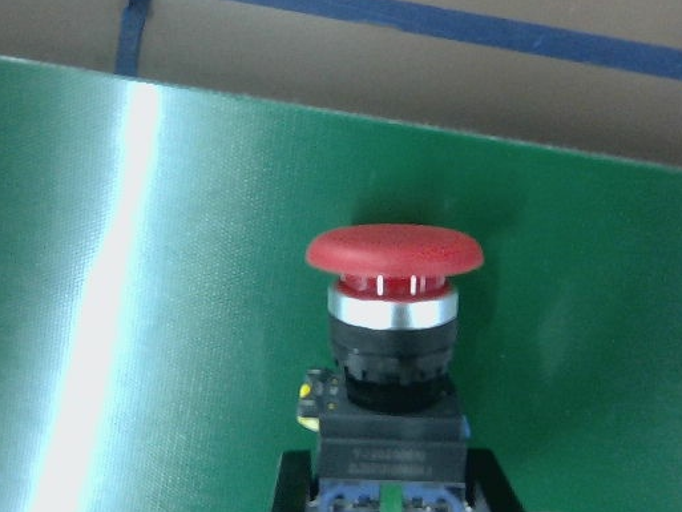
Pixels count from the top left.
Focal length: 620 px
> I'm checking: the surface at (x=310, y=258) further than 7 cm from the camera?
yes
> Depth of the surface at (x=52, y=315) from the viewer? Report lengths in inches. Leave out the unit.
6.7
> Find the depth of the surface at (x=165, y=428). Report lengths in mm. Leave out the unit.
172
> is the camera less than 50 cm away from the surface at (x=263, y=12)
yes
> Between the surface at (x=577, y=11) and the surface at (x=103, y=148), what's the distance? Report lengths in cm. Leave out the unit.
16.4
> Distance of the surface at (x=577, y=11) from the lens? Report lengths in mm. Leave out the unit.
216
